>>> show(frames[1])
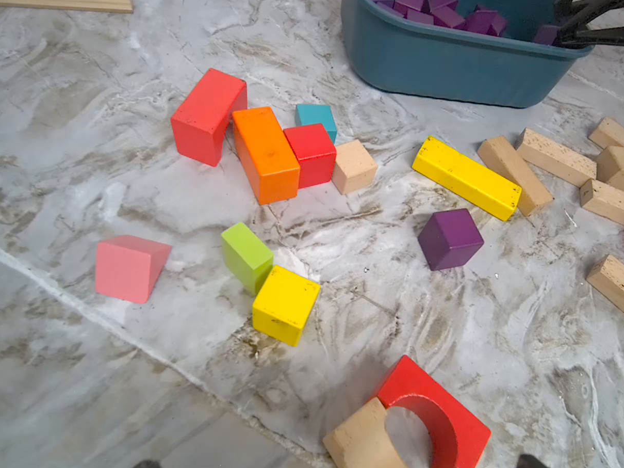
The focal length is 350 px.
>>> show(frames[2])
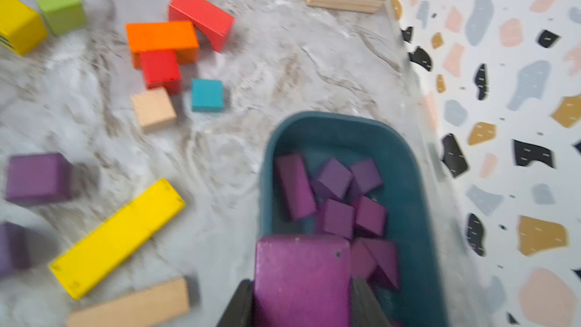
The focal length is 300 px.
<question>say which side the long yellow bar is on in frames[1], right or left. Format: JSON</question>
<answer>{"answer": "right"}</answer>
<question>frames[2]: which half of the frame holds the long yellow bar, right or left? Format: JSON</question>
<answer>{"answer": "left"}</answer>
